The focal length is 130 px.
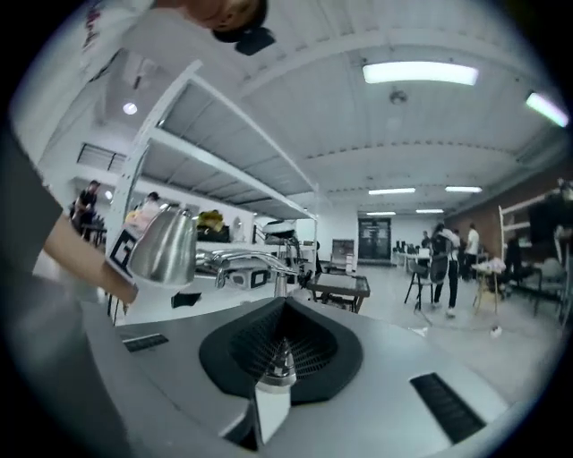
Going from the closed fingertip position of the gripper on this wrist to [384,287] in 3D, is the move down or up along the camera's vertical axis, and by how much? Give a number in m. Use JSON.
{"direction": "down", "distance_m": 1.400}

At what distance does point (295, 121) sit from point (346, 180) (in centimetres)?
235.6

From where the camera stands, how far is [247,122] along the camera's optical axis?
76.1 centimetres

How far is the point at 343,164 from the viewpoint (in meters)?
2.787

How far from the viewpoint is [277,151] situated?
3.617ft

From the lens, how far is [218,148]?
1.059 meters

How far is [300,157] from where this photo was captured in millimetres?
2738

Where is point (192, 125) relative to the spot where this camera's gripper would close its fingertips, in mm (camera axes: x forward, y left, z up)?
(636, 695, 822)

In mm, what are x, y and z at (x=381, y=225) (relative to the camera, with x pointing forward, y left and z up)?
(4572, -3673, 84)

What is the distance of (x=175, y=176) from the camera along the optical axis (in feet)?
2.413

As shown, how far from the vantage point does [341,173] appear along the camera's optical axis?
3.177 meters

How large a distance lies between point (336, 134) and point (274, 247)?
218.2 cm

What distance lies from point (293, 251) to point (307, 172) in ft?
8.537

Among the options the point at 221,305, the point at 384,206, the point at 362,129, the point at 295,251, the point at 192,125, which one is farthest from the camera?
the point at 384,206

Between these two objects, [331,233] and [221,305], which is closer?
[221,305]

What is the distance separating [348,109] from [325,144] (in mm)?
841

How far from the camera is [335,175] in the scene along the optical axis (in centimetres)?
334.1

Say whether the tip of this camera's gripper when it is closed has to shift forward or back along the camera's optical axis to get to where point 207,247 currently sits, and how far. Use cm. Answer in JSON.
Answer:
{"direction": "forward", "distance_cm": 47.3}

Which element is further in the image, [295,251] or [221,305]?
[295,251]

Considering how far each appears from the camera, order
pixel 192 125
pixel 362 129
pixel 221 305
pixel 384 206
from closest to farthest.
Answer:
pixel 221 305 → pixel 192 125 → pixel 362 129 → pixel 384 206

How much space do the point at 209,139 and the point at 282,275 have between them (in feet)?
4.104

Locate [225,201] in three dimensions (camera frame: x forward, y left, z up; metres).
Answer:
(1.312, 0.636, 0.273)

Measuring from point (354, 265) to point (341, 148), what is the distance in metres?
4.163

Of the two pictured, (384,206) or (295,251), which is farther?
(384,206)

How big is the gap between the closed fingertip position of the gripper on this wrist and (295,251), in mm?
1196

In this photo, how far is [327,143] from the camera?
220.1 centimetres

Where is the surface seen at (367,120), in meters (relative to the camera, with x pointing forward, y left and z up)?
(1.515, -1.210, 1.615)
